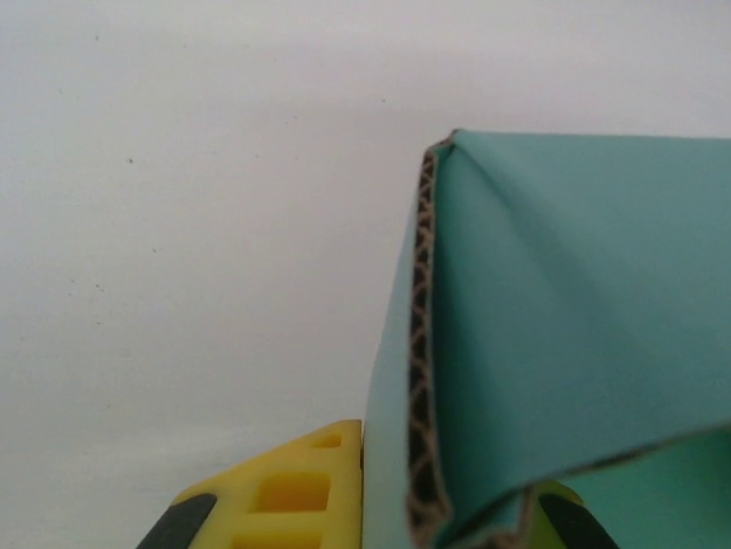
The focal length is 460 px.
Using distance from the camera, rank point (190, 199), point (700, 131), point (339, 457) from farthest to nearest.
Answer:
point (700, 131), point (190, 199), point (339, 457)

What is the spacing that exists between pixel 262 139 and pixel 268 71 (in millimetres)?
47

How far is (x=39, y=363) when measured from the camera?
17.4 centimetres

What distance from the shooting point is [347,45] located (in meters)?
0.275

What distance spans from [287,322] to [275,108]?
120 mm

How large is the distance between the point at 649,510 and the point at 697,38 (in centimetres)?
38.3

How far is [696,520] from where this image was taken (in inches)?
4.84

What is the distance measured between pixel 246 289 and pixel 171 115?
3.99 inches

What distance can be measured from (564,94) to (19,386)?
333mm

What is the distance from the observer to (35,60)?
0.223 meters

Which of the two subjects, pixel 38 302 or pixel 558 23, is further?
pixel 558 23

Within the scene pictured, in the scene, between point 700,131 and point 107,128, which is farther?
point 700,131

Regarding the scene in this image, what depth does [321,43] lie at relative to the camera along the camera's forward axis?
10.66 inches

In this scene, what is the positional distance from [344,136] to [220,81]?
0.073 metres

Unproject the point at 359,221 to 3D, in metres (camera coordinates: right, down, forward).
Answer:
(-0.003, -0.026, 0.232)

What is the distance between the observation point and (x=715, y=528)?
123mm

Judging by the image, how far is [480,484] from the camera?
69 mm

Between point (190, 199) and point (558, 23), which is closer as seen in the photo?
point (190, 199)

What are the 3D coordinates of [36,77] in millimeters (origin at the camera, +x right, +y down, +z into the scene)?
(-161, -96, 220)

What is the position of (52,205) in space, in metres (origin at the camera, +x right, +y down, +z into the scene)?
(-0.138, -0.030, 0.199)

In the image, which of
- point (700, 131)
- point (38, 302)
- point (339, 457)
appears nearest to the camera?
point (339, 457)

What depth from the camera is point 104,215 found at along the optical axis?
0.202 metres

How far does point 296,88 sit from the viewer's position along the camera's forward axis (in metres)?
0.255
